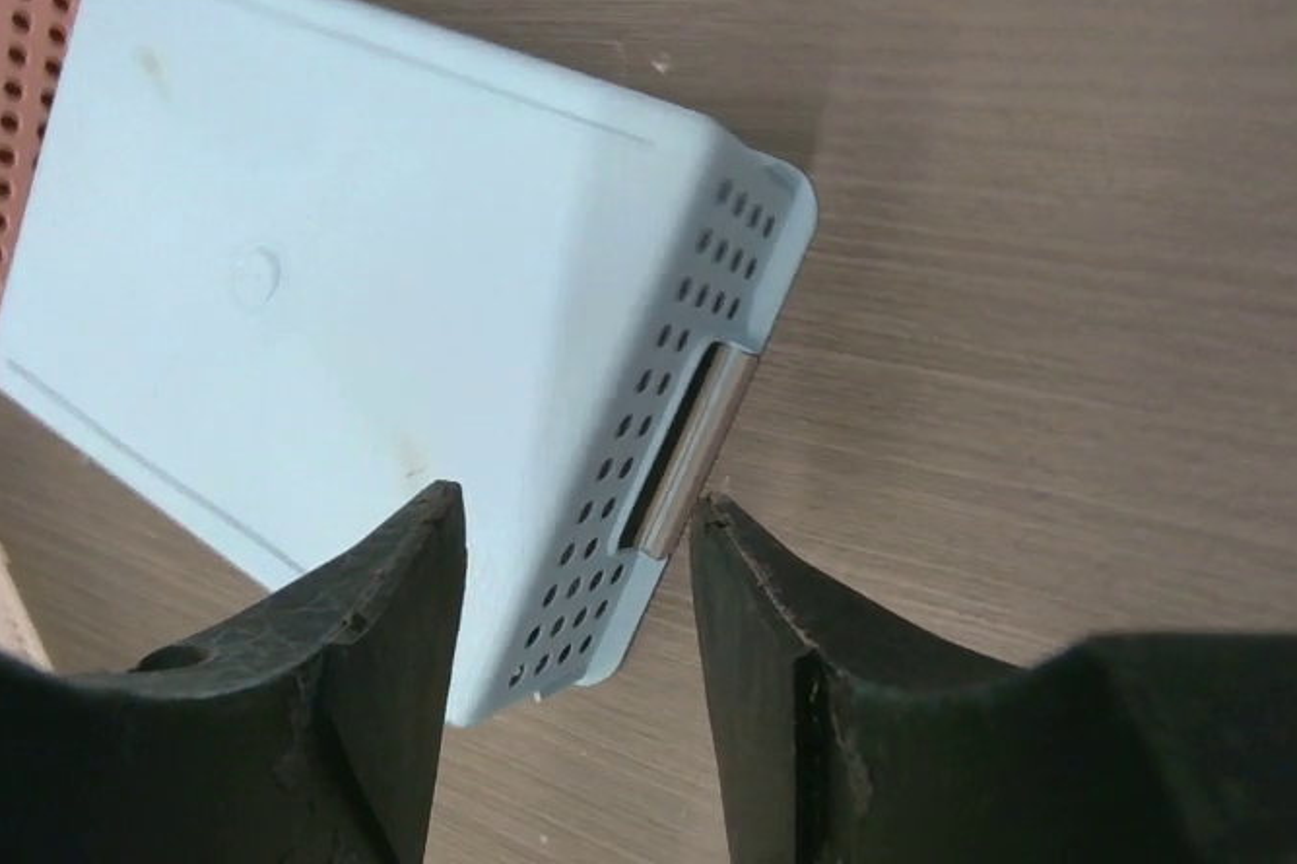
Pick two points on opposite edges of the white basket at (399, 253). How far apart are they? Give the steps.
Physical size ≈ 28.6 cm
Opposite edges: (21, 233), (710, 463)
Size in the image = sqrt((710 - 21)^2 + (463 - 233)^2) = 726 px
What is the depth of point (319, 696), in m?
0.070
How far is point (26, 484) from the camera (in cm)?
47.1
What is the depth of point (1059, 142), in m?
0.255
